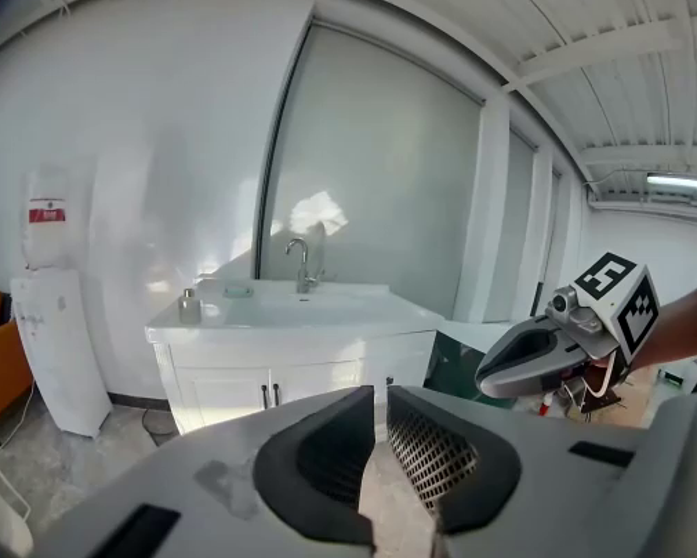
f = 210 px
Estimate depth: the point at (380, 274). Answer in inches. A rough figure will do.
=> It's about 52 inches away.
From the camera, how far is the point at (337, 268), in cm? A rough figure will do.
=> Roughly 121 centimeters.
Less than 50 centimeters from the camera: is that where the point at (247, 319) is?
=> No.
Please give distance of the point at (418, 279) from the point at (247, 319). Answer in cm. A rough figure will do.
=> Just about 116 centimeters.
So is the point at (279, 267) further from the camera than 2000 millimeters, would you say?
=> No.
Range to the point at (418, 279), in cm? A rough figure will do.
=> Close to 144 centimeters.
